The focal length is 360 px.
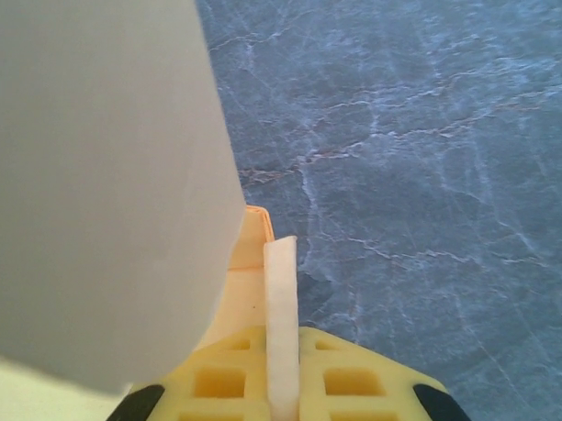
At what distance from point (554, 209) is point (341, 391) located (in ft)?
0.40

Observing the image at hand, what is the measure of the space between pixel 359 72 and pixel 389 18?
0.03 meters

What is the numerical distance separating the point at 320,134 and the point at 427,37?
67 millimetres

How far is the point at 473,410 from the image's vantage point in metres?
0.12

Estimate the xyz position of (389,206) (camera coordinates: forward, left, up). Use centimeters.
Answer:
(13.8, -4.2, 0.1)

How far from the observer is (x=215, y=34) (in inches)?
6.24

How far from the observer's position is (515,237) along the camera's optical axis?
134mm

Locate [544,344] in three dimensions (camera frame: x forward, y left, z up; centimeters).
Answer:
(12.5, -9.3, -4.8)

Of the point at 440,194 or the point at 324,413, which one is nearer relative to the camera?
the point at 324,413

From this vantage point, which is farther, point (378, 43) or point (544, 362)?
point (378, 43)

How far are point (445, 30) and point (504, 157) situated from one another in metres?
0.06

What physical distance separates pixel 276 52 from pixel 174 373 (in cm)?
13.4

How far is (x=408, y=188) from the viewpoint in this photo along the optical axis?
140 mm

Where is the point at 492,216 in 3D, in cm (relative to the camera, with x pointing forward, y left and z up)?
(13.6, -8.2, -0.2)

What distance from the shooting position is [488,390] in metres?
0.12

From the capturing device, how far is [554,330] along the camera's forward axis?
0.13 meters

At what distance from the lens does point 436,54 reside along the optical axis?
15.4cm

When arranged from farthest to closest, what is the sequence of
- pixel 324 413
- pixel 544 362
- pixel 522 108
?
pixel 522 108 > pixel 544 362 > pixel 324 413

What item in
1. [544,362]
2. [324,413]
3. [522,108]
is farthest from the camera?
[522,108]

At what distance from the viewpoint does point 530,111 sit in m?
0.15

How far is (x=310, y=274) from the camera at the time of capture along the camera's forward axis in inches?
5.22

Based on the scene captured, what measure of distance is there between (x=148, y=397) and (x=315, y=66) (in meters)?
0.14

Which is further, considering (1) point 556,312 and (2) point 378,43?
(2) point 378,43
